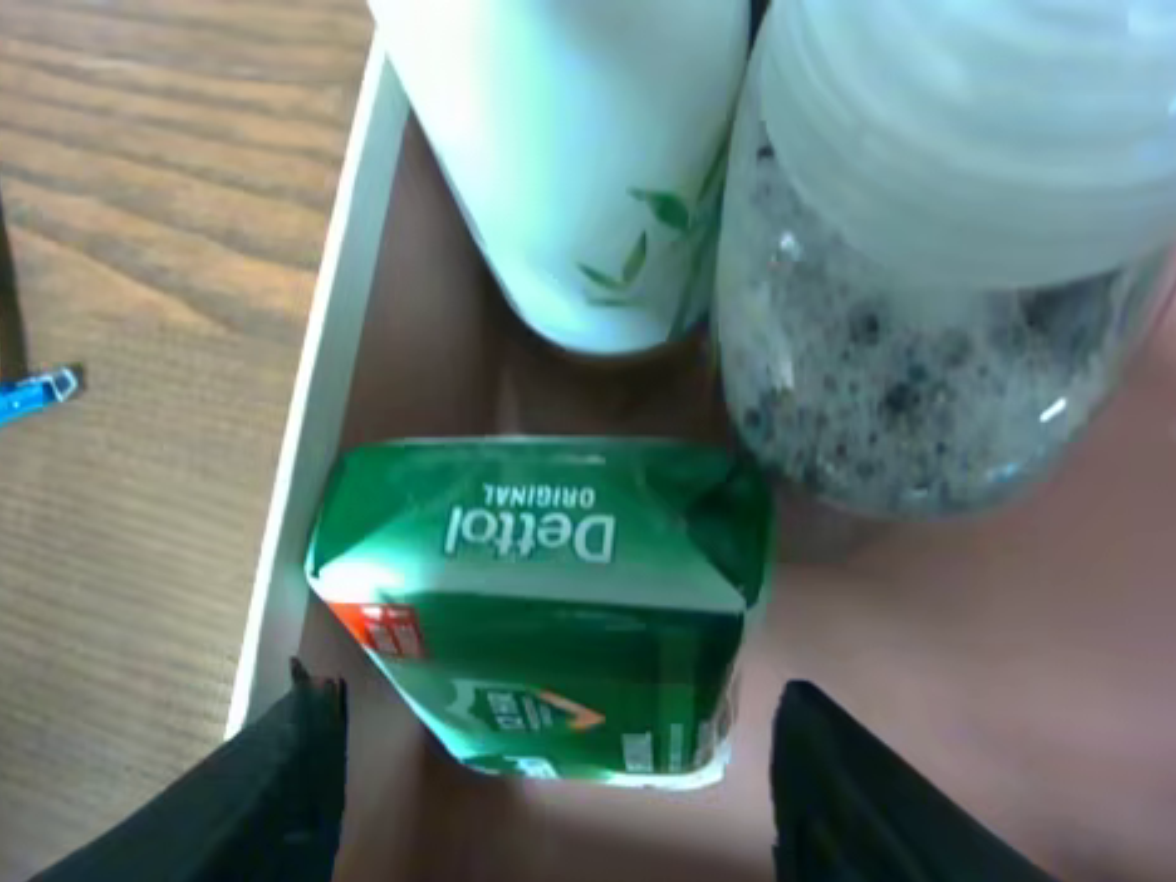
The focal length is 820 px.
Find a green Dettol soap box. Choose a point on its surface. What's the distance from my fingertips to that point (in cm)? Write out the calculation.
Where the fingertips would meet: at (556, 748), depth ~ 9.5 cm
Green Dettol soap box: at (541, 566), depth ~ 8.4 cm
Forward = object depth - fingertip depth = 8.4 - 9.5 = -1.1 cm
Right of the fingertips ~ -0.1 cm
Down from the fingertips ~ -2.3 cm
Straight-line distance = sqrt(forward**2 + right**2 + down**2) = sqrt((-1.1)**2 + (-0.1)**2 + (-2.3)**2) = 2.6 cm
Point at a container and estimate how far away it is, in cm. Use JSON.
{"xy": [993, 152], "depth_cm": 6.0}
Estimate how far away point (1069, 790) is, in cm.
15.8
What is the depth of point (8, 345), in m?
0.214
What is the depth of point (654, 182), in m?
0.093
